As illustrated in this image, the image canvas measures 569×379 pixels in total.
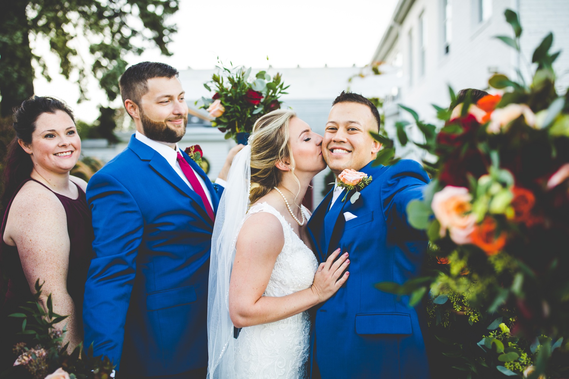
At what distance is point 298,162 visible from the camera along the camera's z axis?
2.74 m

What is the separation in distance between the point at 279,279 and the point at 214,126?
1921 millimetres

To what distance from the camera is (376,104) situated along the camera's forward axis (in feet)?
25.1

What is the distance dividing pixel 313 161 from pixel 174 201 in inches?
42.4

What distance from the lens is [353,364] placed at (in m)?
2.04

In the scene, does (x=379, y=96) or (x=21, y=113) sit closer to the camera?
(x=21, y=113)

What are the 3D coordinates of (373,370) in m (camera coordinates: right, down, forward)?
(0.51, 1.04, 2.02)

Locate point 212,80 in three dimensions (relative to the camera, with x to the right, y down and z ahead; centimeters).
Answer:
(-70, -108, 348)

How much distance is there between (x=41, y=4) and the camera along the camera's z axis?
10453 mm

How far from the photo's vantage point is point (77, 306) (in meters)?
2.37

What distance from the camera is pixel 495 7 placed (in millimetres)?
6895

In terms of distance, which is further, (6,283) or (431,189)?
(6,283)

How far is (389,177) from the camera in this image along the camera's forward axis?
2.05 meters

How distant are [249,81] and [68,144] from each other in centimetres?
178

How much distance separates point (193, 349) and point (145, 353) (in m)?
0.31

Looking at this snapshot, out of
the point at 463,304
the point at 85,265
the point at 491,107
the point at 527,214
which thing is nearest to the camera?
the point at 527,214

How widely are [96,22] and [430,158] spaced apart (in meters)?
10.6

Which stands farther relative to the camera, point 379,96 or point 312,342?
point 379,96

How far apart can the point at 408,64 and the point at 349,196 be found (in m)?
13.5

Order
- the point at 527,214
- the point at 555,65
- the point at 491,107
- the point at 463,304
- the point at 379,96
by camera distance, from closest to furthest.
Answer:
the point at 527,214
the point at 491,107
the point at 463,304
the point at 555,65
the point at 379,96

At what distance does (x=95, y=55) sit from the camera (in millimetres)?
11062

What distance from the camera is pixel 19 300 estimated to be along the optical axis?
7.54ft

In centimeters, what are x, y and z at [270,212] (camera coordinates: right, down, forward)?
(-9, 16, 238)
